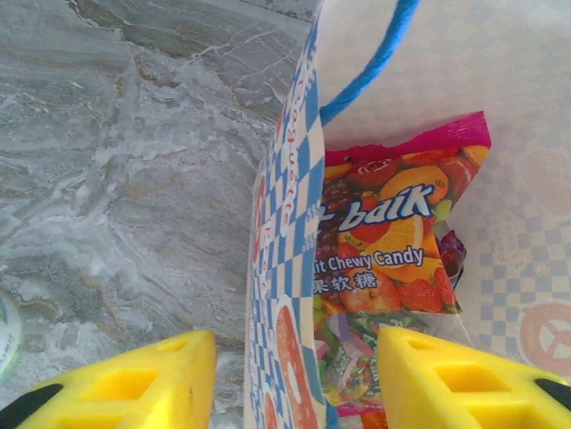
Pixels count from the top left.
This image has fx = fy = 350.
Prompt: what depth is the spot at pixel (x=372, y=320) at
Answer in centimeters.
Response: It's 24.3 centimeters away.

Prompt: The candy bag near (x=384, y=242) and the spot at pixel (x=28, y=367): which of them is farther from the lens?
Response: That would be the spot at pixel (x=28, y=367).

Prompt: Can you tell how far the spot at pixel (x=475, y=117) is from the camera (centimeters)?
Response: The camera is 24.7 centimeters from the spot at pixel (x=475, y=117).

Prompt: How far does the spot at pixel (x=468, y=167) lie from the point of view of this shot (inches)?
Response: Roughly 9.5 inches from the viewpoint.

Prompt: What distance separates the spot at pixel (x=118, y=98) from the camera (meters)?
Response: Looks like 0.355 meters.

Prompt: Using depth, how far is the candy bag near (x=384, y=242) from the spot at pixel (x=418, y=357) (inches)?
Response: The distance is about 5.9 inches.

